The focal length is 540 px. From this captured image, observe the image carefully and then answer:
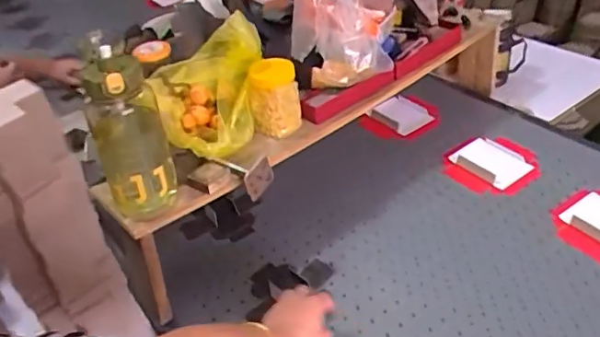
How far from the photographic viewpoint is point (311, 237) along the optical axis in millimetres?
916

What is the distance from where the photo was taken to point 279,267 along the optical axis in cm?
88.6

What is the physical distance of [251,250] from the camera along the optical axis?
0.932m

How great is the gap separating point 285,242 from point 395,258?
18.4 cm

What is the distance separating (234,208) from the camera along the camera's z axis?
105.3cm

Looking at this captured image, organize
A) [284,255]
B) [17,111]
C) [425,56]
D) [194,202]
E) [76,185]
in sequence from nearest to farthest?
[17,111] < [76,185] < [194,202] < [284,255] < [425,56]

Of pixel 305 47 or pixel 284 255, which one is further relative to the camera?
pixel 305 47

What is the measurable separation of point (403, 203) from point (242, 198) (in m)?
0.311

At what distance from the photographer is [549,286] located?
0.790 metres

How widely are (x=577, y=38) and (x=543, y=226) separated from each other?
6.056ft

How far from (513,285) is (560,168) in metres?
0.295

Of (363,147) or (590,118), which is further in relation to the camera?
(590,118)

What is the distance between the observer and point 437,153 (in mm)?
1096

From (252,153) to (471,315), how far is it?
40.7 cm

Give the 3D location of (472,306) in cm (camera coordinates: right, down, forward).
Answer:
(25.1, 20.0, 78.4)

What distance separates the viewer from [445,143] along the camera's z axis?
111.8 cm

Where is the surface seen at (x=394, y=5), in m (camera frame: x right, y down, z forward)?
(0.176, -0.303, 1.006)

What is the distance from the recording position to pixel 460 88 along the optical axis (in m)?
1.314

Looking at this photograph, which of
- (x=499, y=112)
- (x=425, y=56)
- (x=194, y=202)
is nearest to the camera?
(x=194, y=202)

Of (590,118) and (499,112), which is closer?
(499,112)

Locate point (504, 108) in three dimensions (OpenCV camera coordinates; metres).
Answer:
(0.462, -0.136, 1.214)

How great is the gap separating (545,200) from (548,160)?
106mm

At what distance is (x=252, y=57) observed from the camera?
88.2 cm
